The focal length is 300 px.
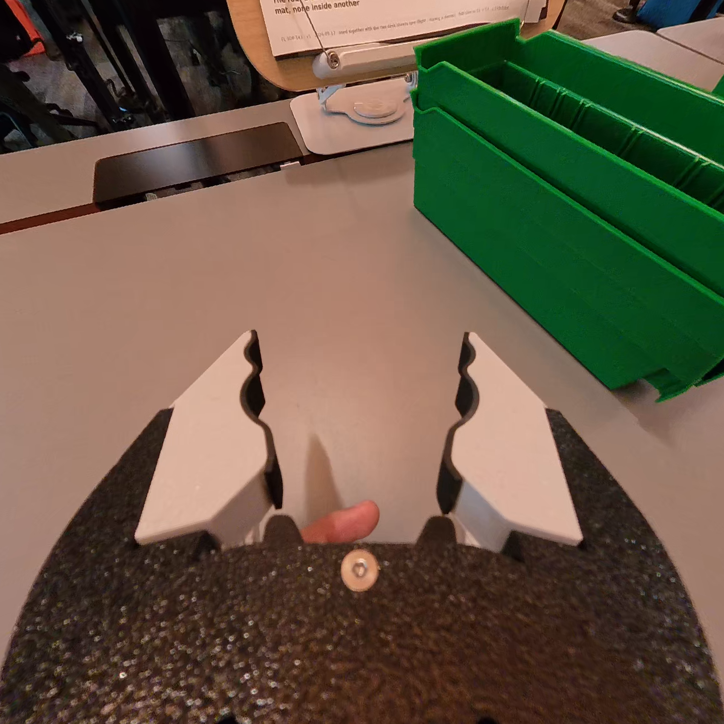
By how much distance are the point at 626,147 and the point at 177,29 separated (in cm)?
374.4

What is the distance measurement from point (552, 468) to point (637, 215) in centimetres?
16.5

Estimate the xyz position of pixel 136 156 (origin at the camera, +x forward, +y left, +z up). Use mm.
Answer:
(401, 297, 271)

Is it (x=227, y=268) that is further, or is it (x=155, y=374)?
(x=227, y=268)

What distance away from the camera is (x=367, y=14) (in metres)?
0.27

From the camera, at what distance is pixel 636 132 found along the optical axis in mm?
211

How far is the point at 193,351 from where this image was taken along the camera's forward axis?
259 millimetres

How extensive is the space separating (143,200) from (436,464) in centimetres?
44.8

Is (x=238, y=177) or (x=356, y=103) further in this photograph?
(x=356, y=103)

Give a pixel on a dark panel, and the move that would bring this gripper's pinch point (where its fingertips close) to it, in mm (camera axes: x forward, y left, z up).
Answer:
[196, 157], offset (244, 217, 253)

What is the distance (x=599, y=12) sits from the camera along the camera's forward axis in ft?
8.39

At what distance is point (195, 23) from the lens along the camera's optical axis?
1.81 metres

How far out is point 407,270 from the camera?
0.976 ft

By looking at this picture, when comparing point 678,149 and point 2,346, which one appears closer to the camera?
point 678,149

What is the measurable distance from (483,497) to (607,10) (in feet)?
14.48

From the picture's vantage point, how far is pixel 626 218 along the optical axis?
164 mm

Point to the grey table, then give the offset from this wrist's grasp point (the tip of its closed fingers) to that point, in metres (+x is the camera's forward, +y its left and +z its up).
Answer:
[235,274], offset (0.147, 0.125, 0.072)

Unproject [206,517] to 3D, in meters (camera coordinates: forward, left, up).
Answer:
(0.061, 0.031, -0.031)

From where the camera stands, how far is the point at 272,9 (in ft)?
0.85
